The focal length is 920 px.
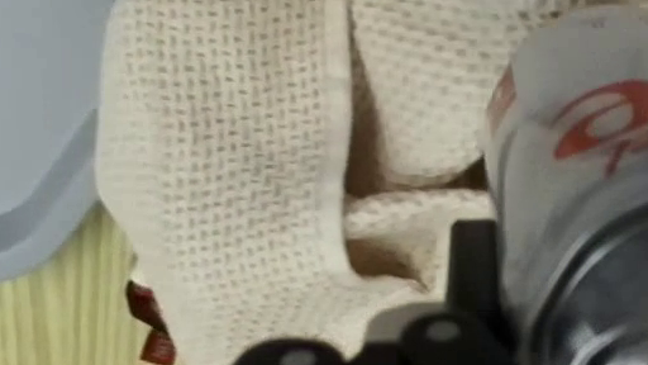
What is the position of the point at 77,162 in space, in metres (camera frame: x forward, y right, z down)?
(0.343, -0.084, -0.007)

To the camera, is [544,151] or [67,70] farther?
[67,70]

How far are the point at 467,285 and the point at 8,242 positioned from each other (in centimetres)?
25.9

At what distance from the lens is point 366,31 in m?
0.281

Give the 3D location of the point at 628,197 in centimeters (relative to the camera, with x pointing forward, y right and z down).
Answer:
(12.8, 4.4, 0.2)

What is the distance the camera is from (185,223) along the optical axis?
0.290 metres

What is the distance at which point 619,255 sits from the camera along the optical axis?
0.127 metres

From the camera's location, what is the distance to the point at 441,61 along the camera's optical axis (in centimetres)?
25.5

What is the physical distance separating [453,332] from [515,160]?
0.177 feet

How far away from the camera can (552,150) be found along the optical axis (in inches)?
6.09

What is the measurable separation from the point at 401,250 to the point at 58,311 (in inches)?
6.13

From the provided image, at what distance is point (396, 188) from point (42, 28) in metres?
0.134

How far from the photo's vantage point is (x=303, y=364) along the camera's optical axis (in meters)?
0.117

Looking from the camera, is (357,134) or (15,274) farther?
(15,274)

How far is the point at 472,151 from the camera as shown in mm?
262

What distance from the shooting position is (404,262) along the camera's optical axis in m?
0.319

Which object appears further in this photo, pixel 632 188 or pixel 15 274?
pixel 15 274

